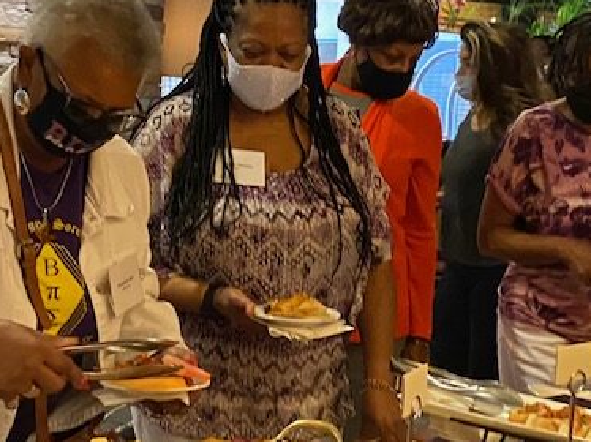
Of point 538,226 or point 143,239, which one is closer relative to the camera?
point 143,239

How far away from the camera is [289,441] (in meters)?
1.80

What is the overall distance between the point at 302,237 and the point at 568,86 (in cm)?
71

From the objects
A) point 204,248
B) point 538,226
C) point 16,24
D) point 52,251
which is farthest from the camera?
point 16,24

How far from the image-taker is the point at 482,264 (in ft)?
13.4

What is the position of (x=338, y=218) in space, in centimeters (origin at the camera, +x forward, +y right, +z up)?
(204, 7, 0)

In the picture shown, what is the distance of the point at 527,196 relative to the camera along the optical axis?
2.45 meters

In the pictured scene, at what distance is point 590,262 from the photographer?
7.51 ft

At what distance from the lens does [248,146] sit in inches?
80.8

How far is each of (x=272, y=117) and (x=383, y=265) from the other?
312 millimetres

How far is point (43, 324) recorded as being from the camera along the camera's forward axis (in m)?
1.65

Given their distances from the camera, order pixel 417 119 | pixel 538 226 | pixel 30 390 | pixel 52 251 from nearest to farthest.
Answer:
pixel 30 390 → pixel 52 251 → pixel 538 226 → pixel 417 119

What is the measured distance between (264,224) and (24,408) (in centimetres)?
49

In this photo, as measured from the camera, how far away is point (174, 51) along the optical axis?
23.0ft

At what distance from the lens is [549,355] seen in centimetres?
239

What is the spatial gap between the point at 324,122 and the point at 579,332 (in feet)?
2.16

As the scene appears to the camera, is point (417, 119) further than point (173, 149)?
Yes

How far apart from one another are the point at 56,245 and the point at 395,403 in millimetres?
673

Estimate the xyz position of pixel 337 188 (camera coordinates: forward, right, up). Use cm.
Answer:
(207, 7, 5)

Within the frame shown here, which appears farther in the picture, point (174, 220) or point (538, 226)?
point (538, 226)

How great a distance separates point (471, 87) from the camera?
13.4ft

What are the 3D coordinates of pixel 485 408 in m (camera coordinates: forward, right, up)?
(1.84, 0.27, -0.27)

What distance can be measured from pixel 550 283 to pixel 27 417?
1111mm
